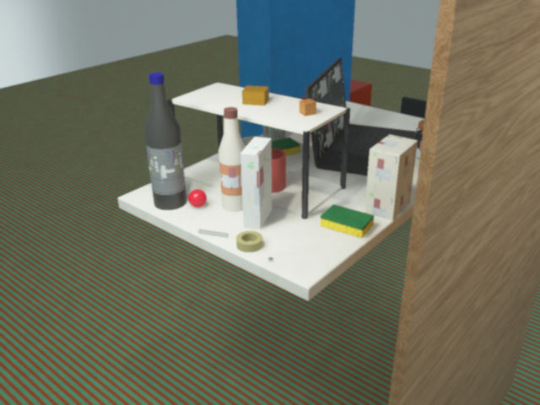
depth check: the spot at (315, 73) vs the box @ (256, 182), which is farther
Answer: The spot at (315, 73)
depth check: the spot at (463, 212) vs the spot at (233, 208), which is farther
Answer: The spot at (233, 208)
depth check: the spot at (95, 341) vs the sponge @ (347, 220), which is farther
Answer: The spot at (95, 341)
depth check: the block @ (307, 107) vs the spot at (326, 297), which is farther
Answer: The spot at (326, 297)
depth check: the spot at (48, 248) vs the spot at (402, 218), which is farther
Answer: The spot at (48, 248)
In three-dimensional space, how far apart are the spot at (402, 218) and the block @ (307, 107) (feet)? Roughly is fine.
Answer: About 1 ft
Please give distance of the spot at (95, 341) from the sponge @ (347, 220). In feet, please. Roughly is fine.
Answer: About 5 ft
